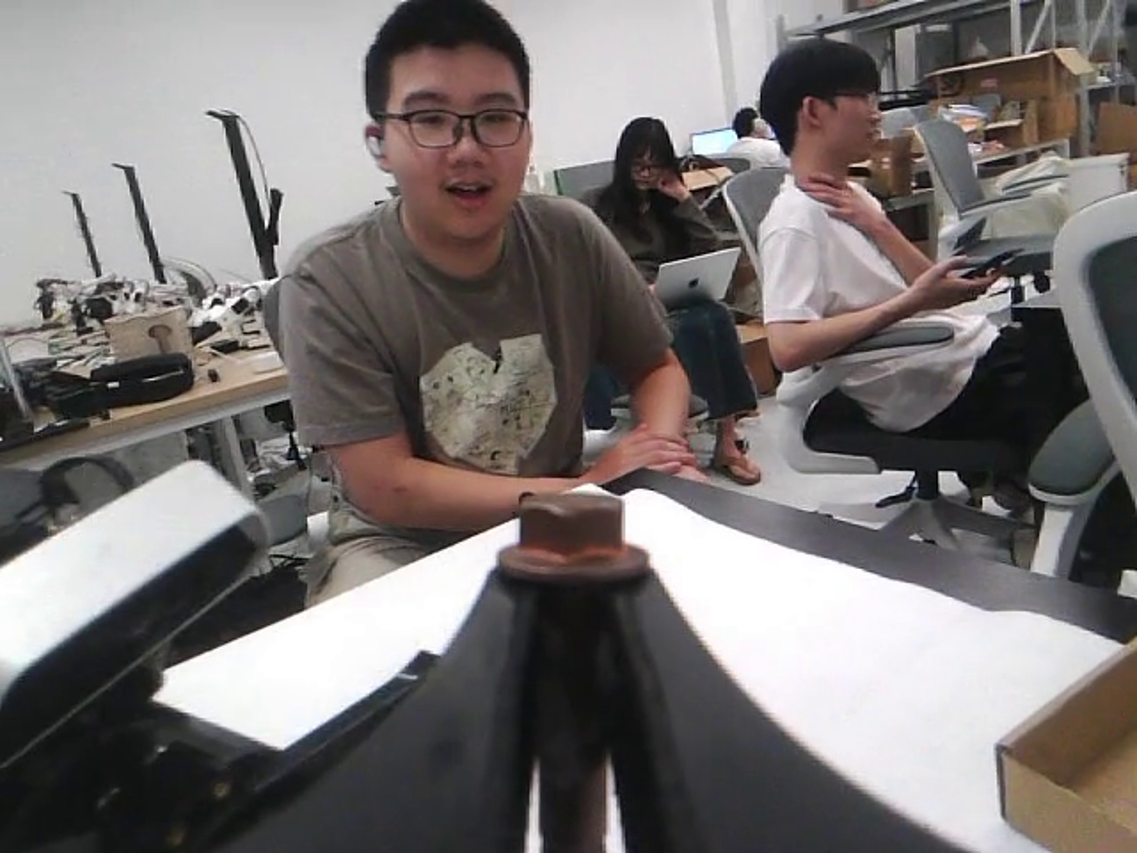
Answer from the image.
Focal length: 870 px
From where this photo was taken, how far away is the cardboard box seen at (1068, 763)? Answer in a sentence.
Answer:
It's about 41.2cm away.
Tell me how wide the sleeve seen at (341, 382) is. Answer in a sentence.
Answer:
It measures about 10.8cm.
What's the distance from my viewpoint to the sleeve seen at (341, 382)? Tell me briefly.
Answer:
About 100.2cm from the camera.
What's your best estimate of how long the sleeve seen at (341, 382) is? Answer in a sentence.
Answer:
It comes to about 19.4cm.
